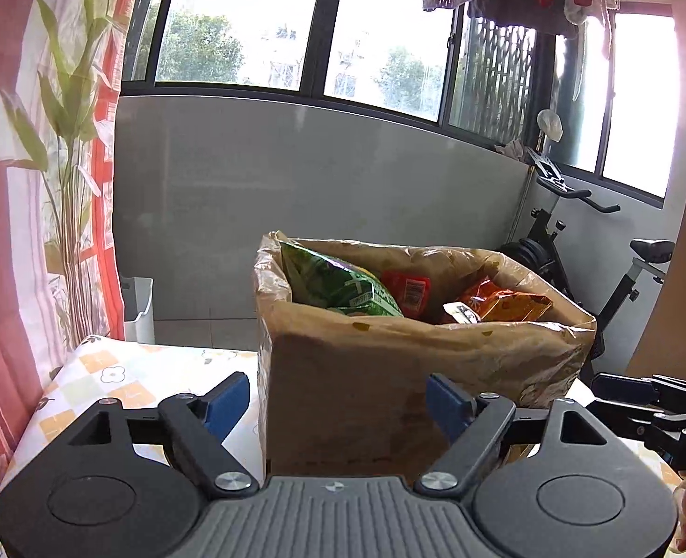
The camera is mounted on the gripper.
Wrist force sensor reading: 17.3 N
What depth does the camera see the green snack packet located at (x=339, y=282) at, in mm? 300
how about the spot located at (x=124, y=376), is it farther than 300 millimetres from the camera
Reply YES or NO. YES.
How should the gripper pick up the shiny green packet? Gently, by an edge, without crushing it
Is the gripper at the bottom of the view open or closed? Open
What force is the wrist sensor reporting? The wrist sensor is reporting 17.3 N.
Compare the depth of the brown paper bag located at (x=390, y=376) and the orange packet located at (x=507, y=304). Which is farther? orange packet
Any idea how far the orange packet located at (x=507, y=304) is from the spot located at (x=124, y=376), in mm? 508
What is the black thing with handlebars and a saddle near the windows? It is an exercise bike.
